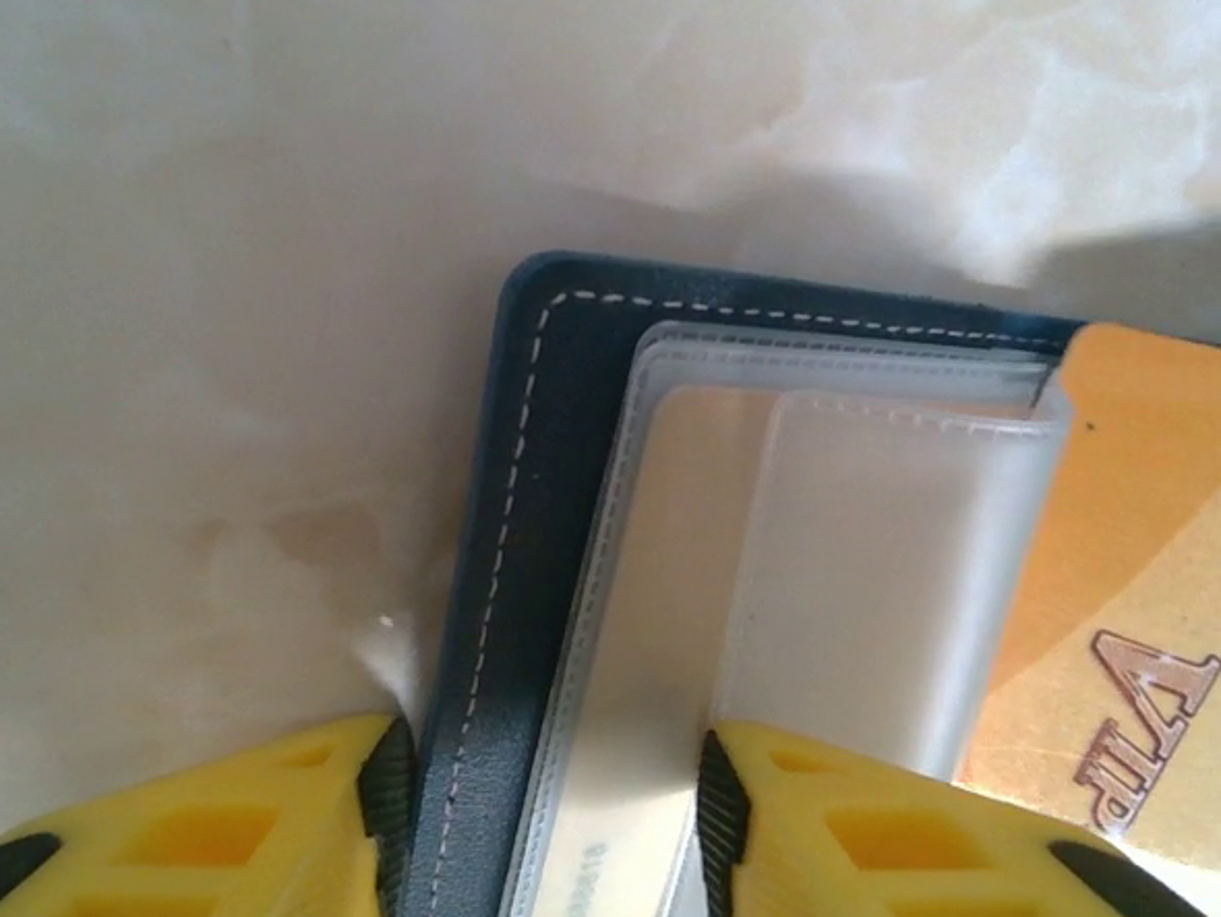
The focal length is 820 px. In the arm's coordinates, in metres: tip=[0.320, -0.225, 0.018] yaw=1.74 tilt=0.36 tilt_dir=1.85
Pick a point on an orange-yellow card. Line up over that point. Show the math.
Orange-yellow card: pixel (1099, 731)
Spot straight below the gripper: (548, 748)
Error right in the picture ≈ 0.070 m
Error up in the picture ≈ -0.006 m (measured in the arm's xy plane; from this camera angle, the point appears above the landing spot)
Picture right, in the arm's axes = (cos(yaw), sin(yaw)) = (cos(1.74), sin(1.74)) = (-0.168, 0.986)
Picture up, in the arm's axes = (-sin(yaw), cos(yaw)) = (-0.986, -0.168)
Move = error right × picture right + error up × picture up = 0.070 × (-0.168, 0.986) + (-0.006) × (-0.986, -0.168) = (-0.006, 0.070) m
Target = tip + move = (0.320, -0.225) + (-0.006, 0.070) = (0.314, -0.155) m
Distance to move = √((-0.006)² + 0.070²) = 0.070 m
Lined up before moving (within 0.02 m)? 0.070 ≥ 0.02, so no
